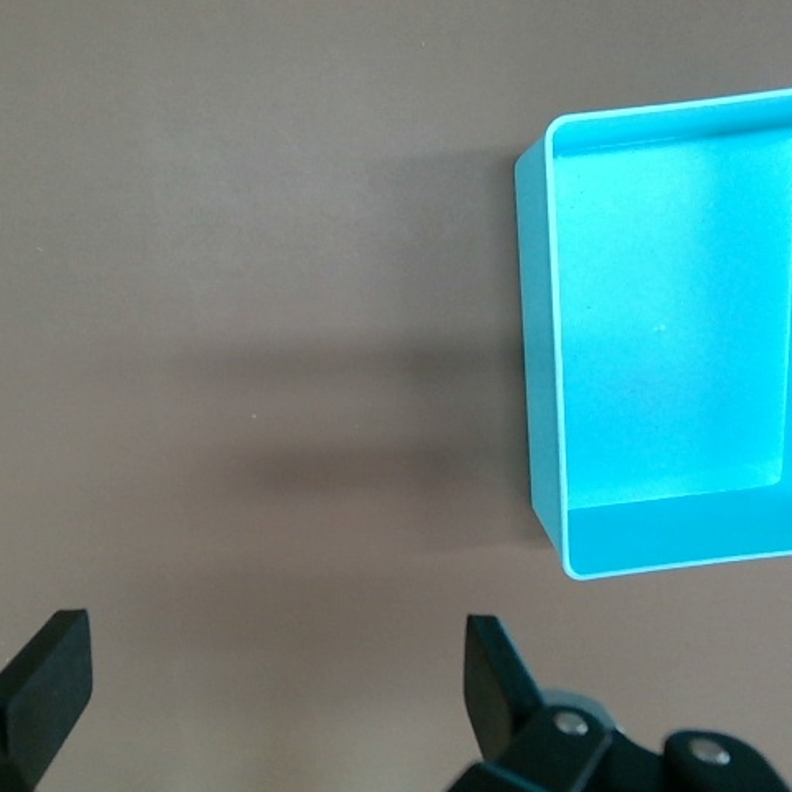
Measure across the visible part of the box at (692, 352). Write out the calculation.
Actual size: about 31.7 cm
Opposite edges: (680, 104), (704, 563)
Size in pixels = sqrt((704 - 680)^2 + (563 - 104)^2) = 460 px
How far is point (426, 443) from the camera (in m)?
0.544
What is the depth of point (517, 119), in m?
0.488
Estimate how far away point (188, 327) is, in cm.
52.1
